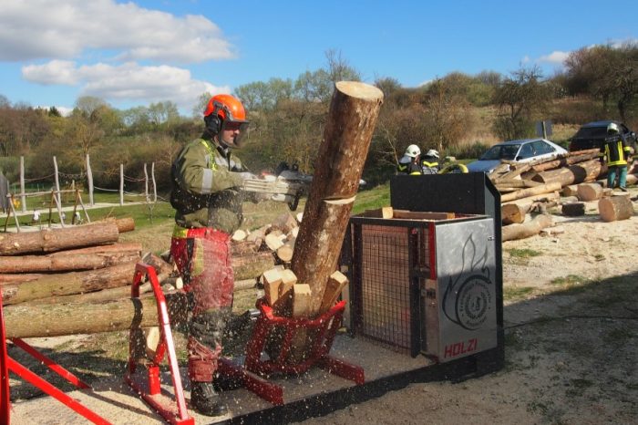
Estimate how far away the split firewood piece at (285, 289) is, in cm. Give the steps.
Opposite edges: (288, 269), (282, 314)
Real span ≈ 29.6 cm
Span in pixels = √((288 - 282)² + (314 - 269)²) = 45 px
Focal length ≈ 530 px
Distance from the camera = focal length × real span / span in pixels = 530 × 29.6 / 45 = 348.6 cm
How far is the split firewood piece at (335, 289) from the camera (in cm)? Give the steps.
Opposite edges: (343, 273), (320, 312)
Real span ≈ 30.1 cm
Span in pixels = √((343 - 320)² + (312 - 273)²) = 45 px
Distance from the camera = focal length × real span / span in pixels = 530 × 30.1 / 45 = 354.5 cm
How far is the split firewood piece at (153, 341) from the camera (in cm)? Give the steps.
Opposite edges: (153, 327), (153, 359)
Real span ≈ 21.5 cm
Span in pixels = 359 - 327 = 32 px
Distance from the camera = focal length × real span / span in pixels = 530 × 21.5 / 32 = 356.1 cm
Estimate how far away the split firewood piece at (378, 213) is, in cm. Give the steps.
Opposite edges: (359, 214), (393, 214)
Real span ≈ 29.5 cm
Span in pixels = 393 - 359 = 34 px
Distance from the camera = focal length × real span / span in pixels = 530 × 29.5 / 34 = 459.9 cm
